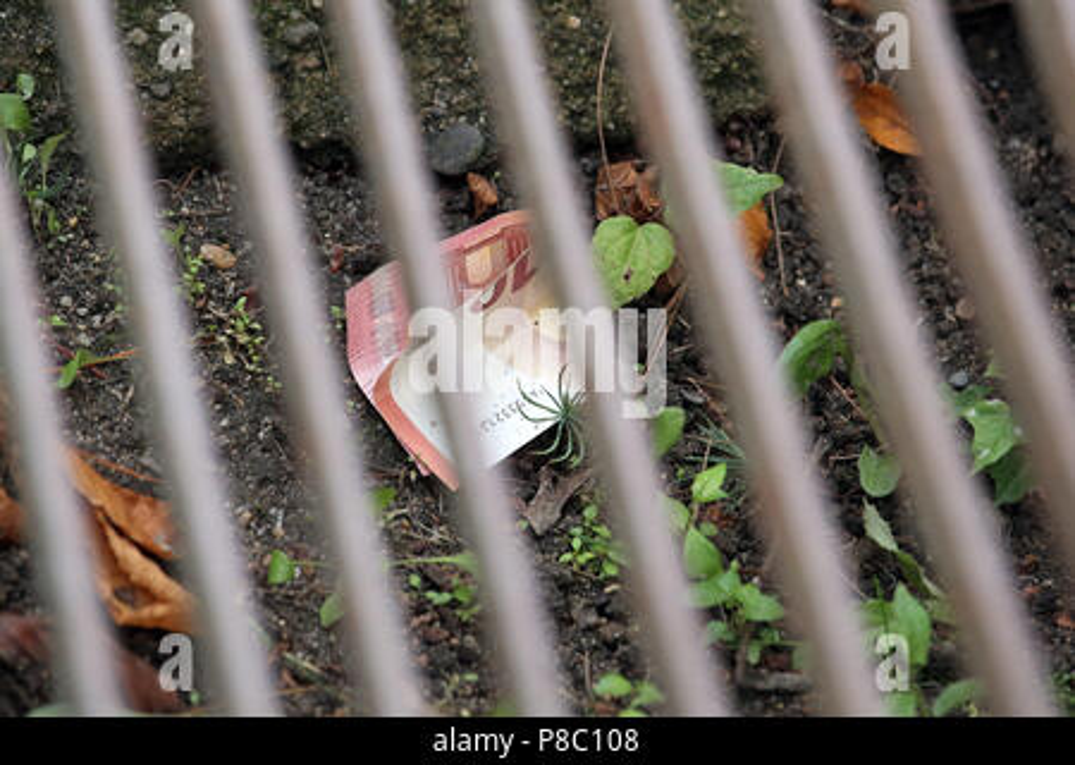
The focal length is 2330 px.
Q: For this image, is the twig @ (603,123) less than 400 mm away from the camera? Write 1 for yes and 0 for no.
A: 0
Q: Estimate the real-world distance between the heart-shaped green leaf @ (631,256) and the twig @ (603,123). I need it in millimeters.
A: 67 mm
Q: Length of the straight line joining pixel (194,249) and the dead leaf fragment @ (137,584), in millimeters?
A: 140 mm
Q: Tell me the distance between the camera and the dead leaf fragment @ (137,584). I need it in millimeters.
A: 636 mm
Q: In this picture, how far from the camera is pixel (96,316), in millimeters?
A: 714 mm
